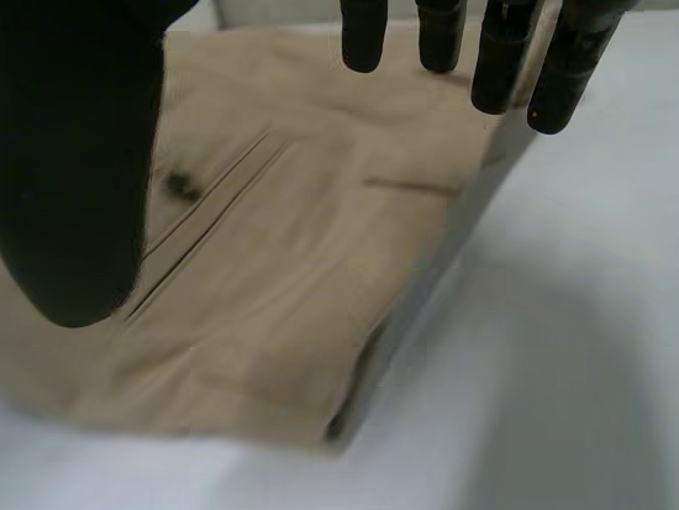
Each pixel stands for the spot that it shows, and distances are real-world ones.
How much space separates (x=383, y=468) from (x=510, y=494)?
0.063m

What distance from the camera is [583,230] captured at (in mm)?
332

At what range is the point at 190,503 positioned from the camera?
0.875ft

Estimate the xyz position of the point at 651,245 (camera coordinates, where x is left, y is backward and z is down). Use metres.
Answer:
(-0.203, -0.312, -0.006)

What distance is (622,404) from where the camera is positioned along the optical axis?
0.817ft

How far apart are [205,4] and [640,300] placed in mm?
889

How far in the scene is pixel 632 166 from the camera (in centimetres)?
36.4

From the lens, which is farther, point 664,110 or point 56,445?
point 664,110

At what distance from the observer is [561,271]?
12.38 inches

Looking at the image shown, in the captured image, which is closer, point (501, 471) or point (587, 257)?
point (501, 471)

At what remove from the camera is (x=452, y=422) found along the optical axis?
0.867 feet

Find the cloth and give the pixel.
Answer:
(263, 262)

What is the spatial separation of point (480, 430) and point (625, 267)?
14.4 centimetres

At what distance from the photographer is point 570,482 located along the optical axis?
231 millimetres

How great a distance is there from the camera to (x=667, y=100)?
0.412 m

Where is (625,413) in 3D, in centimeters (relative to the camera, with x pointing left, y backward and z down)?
(-14.5, -24.6, 8.0)

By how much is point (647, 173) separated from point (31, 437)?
1.534 ft

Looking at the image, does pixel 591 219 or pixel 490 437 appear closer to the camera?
pixel 490 437
